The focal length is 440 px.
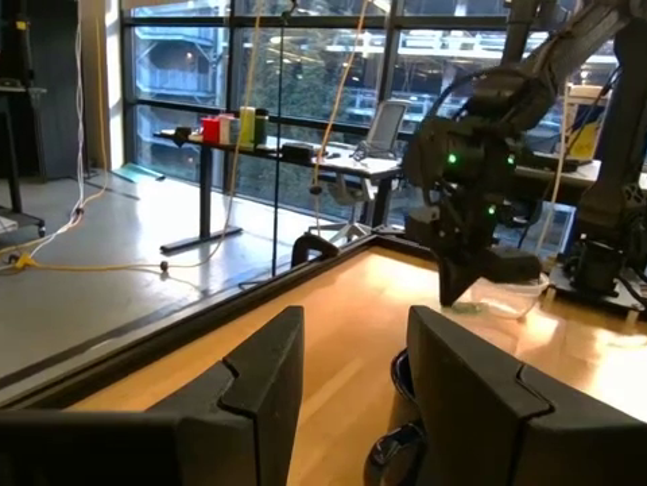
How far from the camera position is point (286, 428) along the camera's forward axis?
7.9cm

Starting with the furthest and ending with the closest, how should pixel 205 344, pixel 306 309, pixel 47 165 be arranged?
1. pixel 47 165
2. pixel 306 309
3. pixel 205 344

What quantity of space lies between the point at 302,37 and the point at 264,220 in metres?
1.505

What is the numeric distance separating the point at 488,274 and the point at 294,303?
0.240 meters

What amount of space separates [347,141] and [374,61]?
631 mm

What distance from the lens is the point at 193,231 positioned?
10.730ft

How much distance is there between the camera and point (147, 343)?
0.412 m

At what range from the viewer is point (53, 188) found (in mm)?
3837

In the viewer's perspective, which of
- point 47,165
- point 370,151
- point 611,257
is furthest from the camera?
point 47,165

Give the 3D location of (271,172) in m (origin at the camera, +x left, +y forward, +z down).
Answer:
(0.444, 3.689, -0.598)

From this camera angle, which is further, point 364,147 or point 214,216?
point 214,216

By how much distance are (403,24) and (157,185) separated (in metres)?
2.747

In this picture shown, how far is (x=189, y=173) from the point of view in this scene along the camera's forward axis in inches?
167.22

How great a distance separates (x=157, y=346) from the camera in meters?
0.418

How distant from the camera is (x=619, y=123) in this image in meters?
0.604

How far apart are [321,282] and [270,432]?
1.910 ft

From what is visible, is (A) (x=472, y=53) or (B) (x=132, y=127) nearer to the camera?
(A) (x=472, y=53)

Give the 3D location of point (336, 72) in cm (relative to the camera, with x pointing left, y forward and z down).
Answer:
(-9.6, 344.4, -134.0)

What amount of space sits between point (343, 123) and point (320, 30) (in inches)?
29.18

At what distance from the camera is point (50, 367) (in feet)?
5.296

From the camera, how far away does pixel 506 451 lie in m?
0.062

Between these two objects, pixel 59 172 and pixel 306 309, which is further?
pixel 59 172

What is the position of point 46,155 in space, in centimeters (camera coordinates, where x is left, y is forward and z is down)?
(247.3, 376.4, -77.6)
